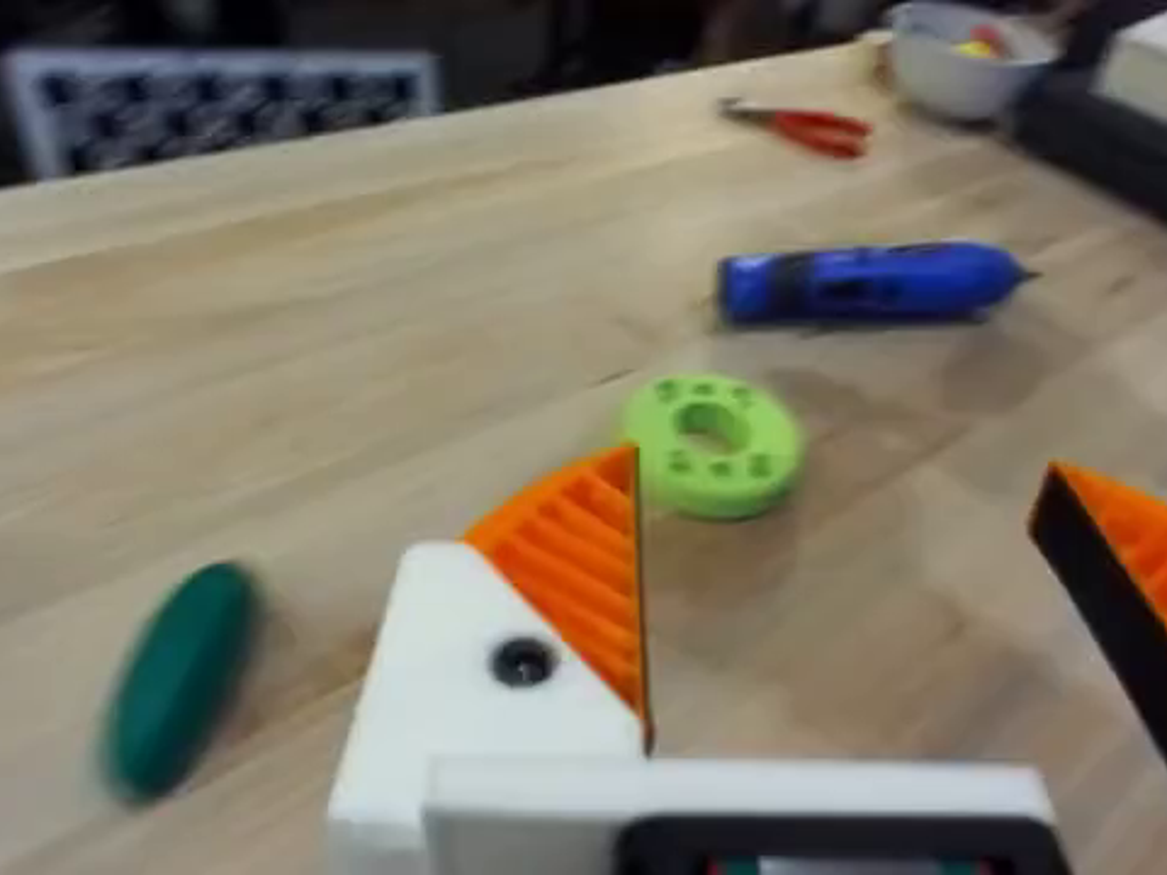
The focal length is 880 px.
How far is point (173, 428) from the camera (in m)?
0.408
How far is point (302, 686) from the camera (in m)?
0.327
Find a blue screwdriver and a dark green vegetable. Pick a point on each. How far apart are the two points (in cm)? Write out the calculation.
Blue screwdriver: at (864, 278), depth ≈ 52.7 cm
Dark green vegetable: at (181, 676), depth ≈ 29.6 cm
Gap in the image plane ≈ 33.9 cm
Depth gap = 52.7 − 29.6 = 23.1 cm
Straight-line distance = √(gap in the image plane² + depth gap²) = √(33.9² + 23.1²) = 41.0 cm
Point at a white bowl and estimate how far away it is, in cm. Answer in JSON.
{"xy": [968, 59], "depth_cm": 76.5}
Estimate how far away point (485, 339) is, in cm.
49.0
